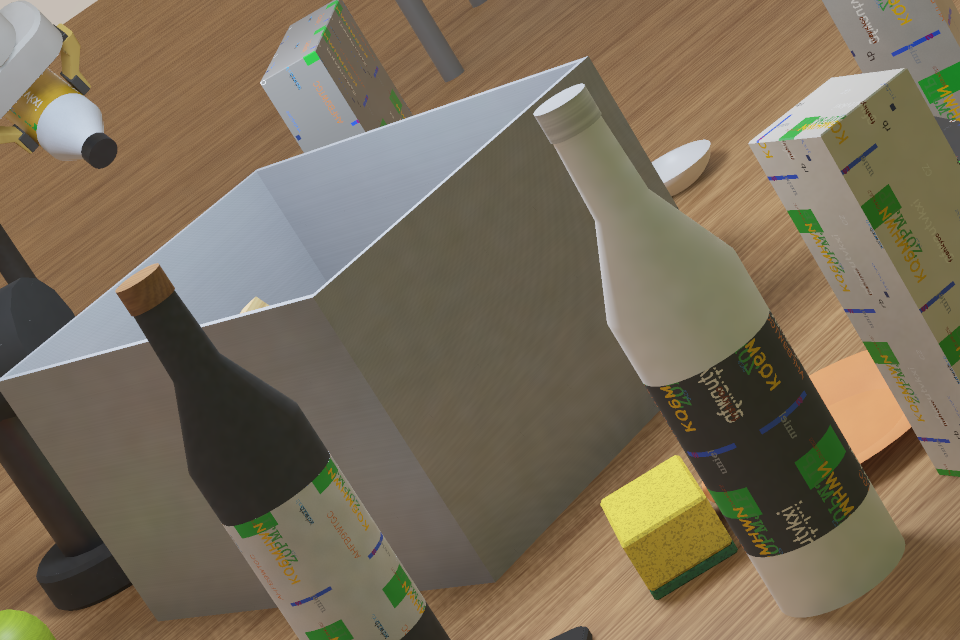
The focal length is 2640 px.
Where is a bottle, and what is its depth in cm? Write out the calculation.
Position in the image: (726, 380)
Endpoints: (556, 95), (857, 597)
Size in the image = √((857 - 556)² + (597 - 95)²) = 585 px
Actual size ≈ 30.5 cm
Distance = focal length · actual size / size in the image = 2640 · 30.5 / 585 = 137.6 cm
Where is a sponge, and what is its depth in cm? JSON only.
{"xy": [667, 527], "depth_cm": 150.1}
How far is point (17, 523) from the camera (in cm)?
246.9
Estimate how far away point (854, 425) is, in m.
1.569
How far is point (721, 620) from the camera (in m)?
1.442
